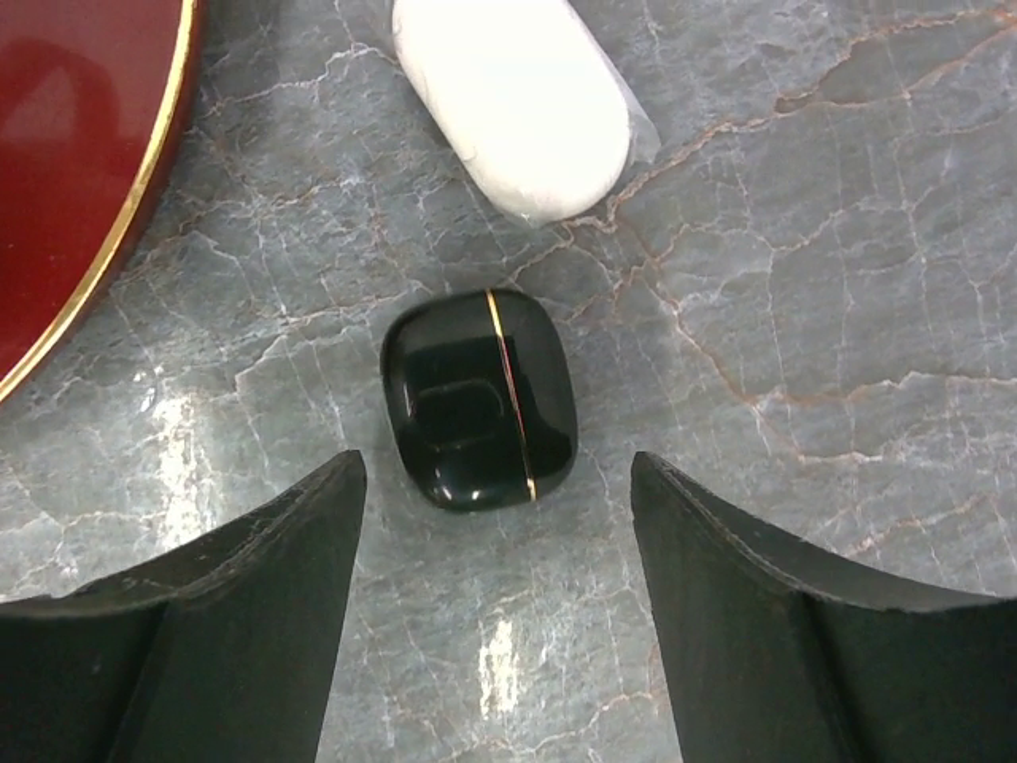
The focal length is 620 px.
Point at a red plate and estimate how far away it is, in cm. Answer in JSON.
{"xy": [97, 75], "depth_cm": 13.8}
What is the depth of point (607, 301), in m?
0.166
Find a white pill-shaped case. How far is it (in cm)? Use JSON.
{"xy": [545, 126], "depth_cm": 14.1}
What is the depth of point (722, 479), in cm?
17.4
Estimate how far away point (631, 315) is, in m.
0.167
